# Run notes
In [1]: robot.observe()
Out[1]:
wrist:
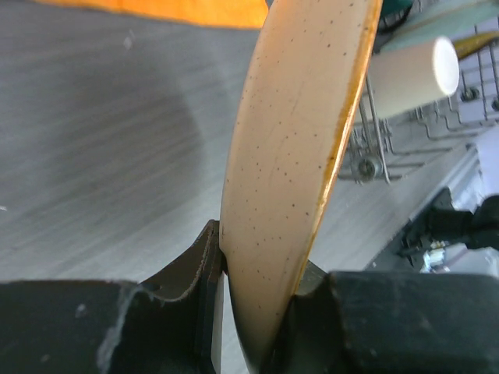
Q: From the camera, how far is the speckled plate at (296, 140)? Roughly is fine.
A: 6 centimeters
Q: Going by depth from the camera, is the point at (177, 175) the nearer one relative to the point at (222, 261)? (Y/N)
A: N
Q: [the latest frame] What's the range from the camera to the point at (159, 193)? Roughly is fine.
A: 28 centimeters
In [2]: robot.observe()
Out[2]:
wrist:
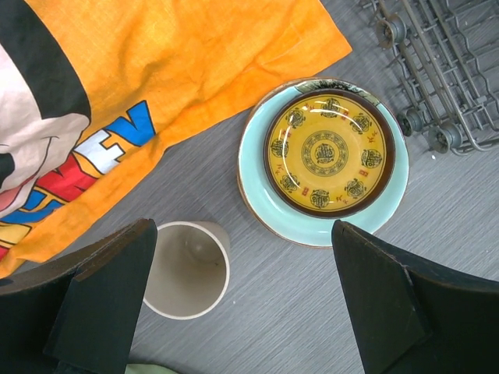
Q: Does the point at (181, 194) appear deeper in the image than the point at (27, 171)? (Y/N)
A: Y
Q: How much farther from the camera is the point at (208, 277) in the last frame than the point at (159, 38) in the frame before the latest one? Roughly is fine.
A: 8 centimeters
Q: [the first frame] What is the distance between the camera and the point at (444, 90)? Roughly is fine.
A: 31 centimeters
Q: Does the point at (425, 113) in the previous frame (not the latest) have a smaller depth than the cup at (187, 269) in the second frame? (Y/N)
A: N
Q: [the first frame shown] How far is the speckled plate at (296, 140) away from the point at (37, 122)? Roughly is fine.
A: 23 centimeters
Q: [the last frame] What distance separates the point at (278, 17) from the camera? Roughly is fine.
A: 35 centimeters
